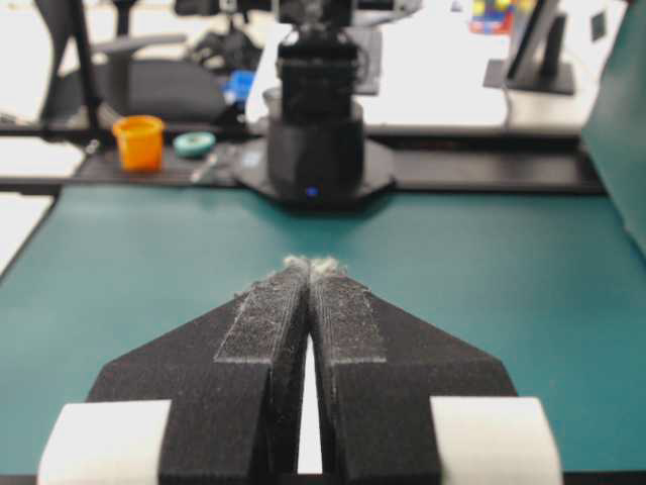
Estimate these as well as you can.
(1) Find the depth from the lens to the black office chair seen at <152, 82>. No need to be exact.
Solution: Roughly 193 centimetres from the viewpoint.
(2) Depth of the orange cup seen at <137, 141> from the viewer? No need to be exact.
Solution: Its depth is about 85 centimetres.
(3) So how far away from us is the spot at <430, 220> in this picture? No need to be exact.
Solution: Approximately 77 centimetres.
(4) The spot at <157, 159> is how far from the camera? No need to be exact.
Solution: The camera is 88 centimetres from the spot at <157, 159>.
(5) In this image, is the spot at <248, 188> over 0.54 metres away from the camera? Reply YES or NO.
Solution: YES
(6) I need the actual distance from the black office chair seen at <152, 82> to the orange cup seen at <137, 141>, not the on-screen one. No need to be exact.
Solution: Approximately 116 centimetres.
